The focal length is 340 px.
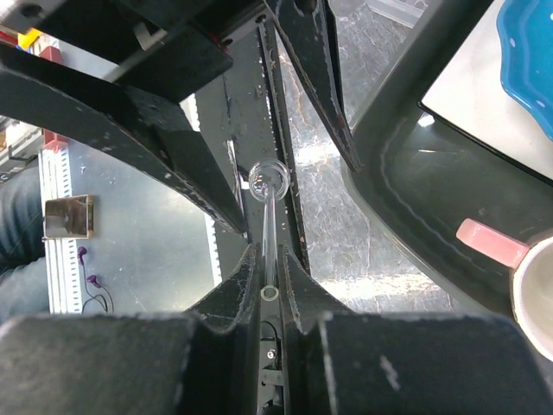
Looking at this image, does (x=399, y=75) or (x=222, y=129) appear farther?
(x=222, y=129)

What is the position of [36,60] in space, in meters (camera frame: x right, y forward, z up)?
(-0.076, 0.106, 0.047)

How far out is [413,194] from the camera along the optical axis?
317mm

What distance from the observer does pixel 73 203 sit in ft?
2.034

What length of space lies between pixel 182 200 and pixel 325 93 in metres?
0.387

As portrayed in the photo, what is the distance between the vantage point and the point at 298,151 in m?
0.391

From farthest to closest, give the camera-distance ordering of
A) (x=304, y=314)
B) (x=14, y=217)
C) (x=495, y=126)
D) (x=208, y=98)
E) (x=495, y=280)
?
1. (x=14, y=217)
2. (x=208, y=98)
3. (x=495, y=280)
4. (x=495, y=126)
5. (x=304, y=314)

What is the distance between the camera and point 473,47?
0.867ft

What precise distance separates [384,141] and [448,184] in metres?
0.070

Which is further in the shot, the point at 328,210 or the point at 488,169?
the point at 328,210

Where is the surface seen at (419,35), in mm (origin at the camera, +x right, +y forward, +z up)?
(114, 263, 136)

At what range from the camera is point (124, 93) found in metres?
0.140

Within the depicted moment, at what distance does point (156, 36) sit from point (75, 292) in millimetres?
634

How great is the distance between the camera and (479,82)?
0.857 ft

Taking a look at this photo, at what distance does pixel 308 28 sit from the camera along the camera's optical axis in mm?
116

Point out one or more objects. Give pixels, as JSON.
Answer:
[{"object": "thin clear glass tube", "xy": [269, 226]}, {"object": "round bulb", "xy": [270, 180]}]

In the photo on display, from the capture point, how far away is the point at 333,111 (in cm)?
13.6

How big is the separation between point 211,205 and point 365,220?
224 millimetres
